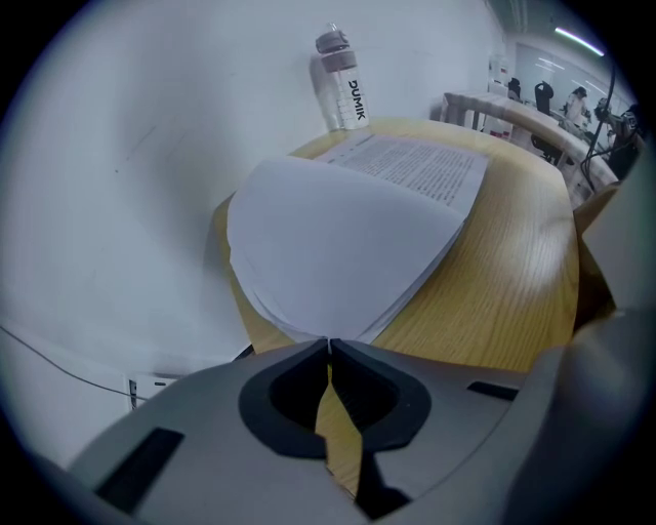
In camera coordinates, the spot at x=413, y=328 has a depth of 9.4 cm.
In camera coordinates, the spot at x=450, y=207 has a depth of 12.1 cm.
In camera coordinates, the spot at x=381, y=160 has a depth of 19.8 cm.
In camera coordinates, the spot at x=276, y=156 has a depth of 38.0 cm.
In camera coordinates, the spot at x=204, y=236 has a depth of 37.7 cm.
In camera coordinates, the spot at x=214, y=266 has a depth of 44.0 cm.
